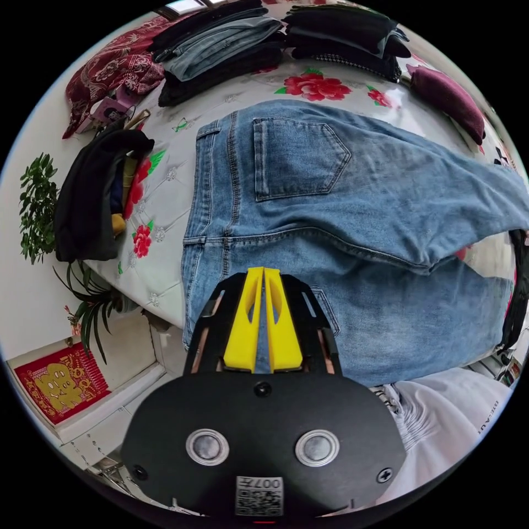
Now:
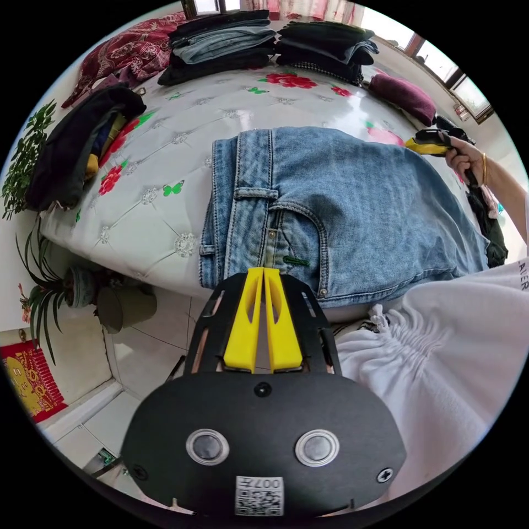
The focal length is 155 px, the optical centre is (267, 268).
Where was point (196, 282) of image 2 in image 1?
hidden
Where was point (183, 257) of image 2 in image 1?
hidden
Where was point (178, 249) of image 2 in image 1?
hidden
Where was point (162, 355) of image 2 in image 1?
hidden
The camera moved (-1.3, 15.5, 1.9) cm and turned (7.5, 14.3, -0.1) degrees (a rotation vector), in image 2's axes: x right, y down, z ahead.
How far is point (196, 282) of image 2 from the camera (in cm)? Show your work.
Match in image 1: hidden, so can't triangulate
Estimated depth ≈ 18.8 cm
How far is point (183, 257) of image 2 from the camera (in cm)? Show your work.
Match in image 1: hidden, so can't triangulate
Estimated depth ≈ 18.3 cm
